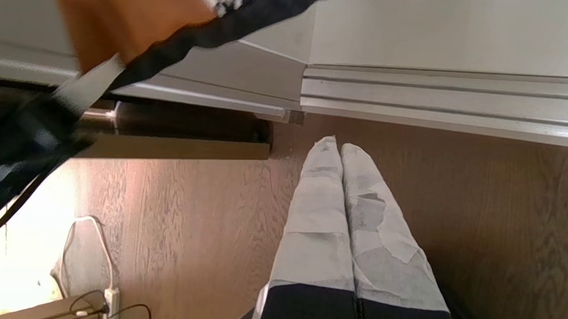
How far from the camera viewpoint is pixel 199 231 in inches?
51.23

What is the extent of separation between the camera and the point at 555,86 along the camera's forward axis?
1.982ft

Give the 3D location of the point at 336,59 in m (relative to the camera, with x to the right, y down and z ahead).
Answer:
(0.111, -0.212, 0.848)

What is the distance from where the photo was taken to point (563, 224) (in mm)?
659

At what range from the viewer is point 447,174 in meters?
0.779

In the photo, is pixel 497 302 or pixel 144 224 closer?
pixel 497 302

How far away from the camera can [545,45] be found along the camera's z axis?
0.612m

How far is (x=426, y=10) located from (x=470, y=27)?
88 mm

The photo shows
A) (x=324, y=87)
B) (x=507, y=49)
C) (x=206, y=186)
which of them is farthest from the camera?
(x=206, y=186)

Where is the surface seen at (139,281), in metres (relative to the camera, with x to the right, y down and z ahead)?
(-0.560, 0.475, 1.545)

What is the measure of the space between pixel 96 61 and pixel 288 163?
0.729 metres

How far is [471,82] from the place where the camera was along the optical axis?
0.682 meters

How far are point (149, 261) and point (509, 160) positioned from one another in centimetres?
127.4

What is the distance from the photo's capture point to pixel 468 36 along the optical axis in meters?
0.684

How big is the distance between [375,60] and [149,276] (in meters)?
1.182

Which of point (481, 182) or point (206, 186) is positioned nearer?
point (481, 182)

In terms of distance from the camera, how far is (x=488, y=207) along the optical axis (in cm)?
73.2

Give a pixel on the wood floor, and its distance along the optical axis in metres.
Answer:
(552, 248), 0.670 metres
